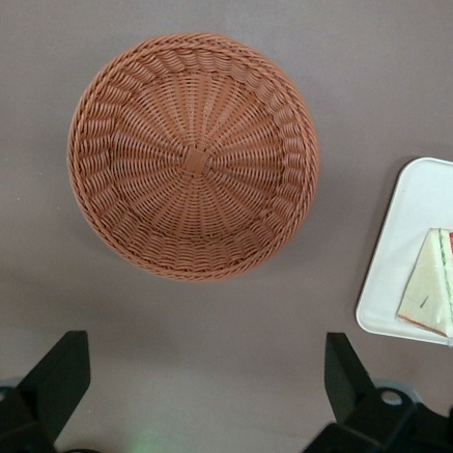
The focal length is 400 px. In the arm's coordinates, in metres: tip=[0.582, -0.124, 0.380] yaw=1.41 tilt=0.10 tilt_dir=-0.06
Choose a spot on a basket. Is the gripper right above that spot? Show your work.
Basket: pixel (193, 169)
Going straight down, the gripper lands at: (225, 176)
Gap right in the image ~ -0.040 m
Gap up in the image ~ 0.011 m
Image right, in the arm's axes = (cos(yaw), sin(yaw)) = (cos(1.41), sin(1.41)) = (0.160, 0.987)
Image up, in the arm's axes = (-sin(yaw), cos(yaw)) = (-0.987, 0.160)
Move = gap right * image right + gap up * image up = -0.040 * (0.160, 0.987) + 0.011 * (-0.987, 0.160) = (-0.017, -0.038) m
Goal = tip + move = (0.582, -0.124) + (-0.017, -0.038) = (0.565, -0.162) m
Length of the move = sqrt((-0.017)**2 + (-0.038)**2) = 0.042 m
Lined up (within 0.02 m)? 0.042 >= 0.02, so no
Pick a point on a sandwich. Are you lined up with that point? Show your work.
Sandwich: pixel (444, 291)
Going straight down, the gripper lands at: (225, 176)
Gap right in the image ~ 0.274 m
Gap up in the image ~ -0.142 m
Image right, in the arm's axes = (cos(yaw), sin(yaw)) = (cos(1.41), sin(1.41)) = (0.160, 0.987)
Image up, in the arm's axes = (-sin(yaw), cos(yaw)) = (-0.987, 0.160)
Move = gap right * image right + gap up * image up = 0.274 * (0.160, 0.987) + (-0.142) * (-0.987, 0.160) = (0.184, 0.248) m
Goal = tip + move = (0.582, -0.124) + (0.184, 0.248) = (0.766, 0.124) m
Length of the move = sqrt(0.184**2 + 0.248**2) = 0.309 m
Lined up (within 0.02 m)? 0.309 >= 0.02, so no
